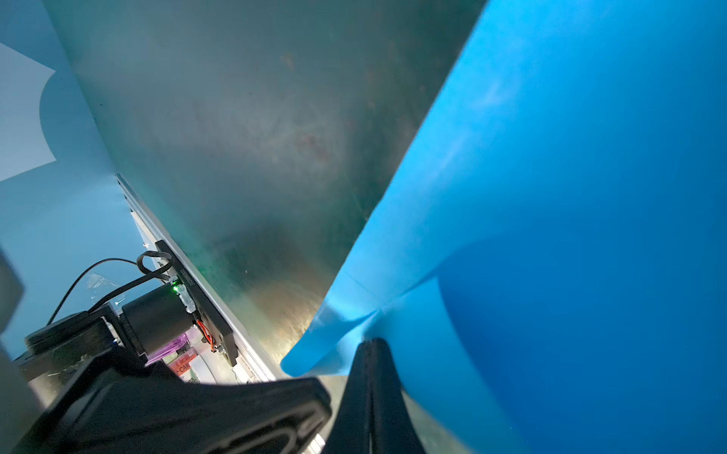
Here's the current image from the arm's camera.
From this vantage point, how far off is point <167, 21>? roughly 11.1 centimetres
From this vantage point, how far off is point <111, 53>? roughly 18.7 centimetres
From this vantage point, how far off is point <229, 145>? roughly 11.6 centimetres
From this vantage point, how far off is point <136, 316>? roughly 27.6 centimetres
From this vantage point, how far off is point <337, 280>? roughly 9.8 centimetres
